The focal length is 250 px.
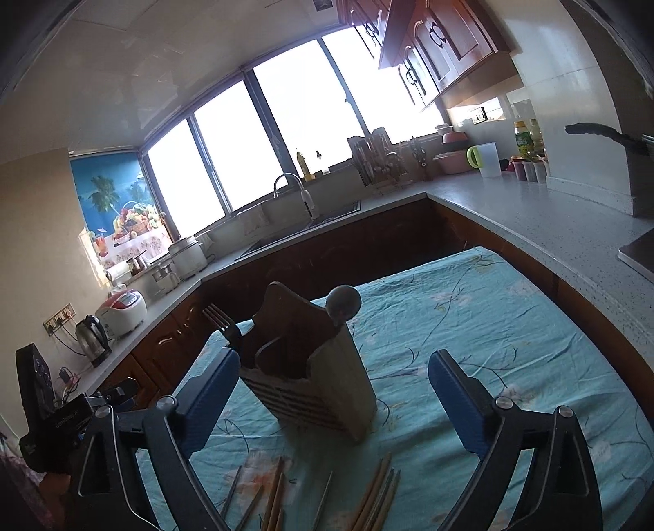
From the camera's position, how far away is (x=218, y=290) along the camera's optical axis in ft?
4.869

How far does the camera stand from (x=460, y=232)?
80.8cm

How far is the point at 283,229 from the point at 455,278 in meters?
1.512

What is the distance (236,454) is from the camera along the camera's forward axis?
0.274m

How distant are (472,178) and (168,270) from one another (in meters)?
2.062

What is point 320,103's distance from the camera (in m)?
1.593

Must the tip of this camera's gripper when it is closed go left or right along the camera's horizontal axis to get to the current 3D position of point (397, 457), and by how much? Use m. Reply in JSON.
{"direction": "right", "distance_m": 0.067}

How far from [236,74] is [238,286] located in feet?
5.880

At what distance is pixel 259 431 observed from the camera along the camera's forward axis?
0.308m

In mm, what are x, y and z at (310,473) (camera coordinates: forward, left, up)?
(225, 25, -220)

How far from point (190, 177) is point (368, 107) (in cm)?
165.5

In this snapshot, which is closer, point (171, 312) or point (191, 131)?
point (171, 312)

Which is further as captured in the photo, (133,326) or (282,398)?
(133,326)

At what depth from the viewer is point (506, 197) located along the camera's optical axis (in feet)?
2.008

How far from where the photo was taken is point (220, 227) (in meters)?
1.900

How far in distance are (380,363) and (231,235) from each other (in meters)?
1.854

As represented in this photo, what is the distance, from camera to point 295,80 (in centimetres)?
152.0

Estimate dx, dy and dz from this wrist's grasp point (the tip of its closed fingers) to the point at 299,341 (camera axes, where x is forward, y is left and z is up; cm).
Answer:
(14.1, 3.8, -3.0)

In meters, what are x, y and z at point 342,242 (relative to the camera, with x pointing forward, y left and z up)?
(1.275, -0.052, 0.195)

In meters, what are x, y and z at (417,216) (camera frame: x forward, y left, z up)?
(1.160, -0.416, 0.314)

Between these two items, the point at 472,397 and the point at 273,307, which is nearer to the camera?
the point at 472,397

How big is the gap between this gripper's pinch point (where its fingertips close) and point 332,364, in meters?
0.098

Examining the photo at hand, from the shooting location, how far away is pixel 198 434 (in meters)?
0.067

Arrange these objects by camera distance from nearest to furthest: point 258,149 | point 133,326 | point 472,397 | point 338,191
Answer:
point 472,397
point 133,326
point 338,191
point 258,149

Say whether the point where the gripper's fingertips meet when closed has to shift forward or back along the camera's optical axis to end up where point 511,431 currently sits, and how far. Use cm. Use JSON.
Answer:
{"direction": "back", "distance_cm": 7.9}

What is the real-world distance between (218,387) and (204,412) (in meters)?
0.015

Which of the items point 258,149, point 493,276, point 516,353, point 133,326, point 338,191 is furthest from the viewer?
point 258,149
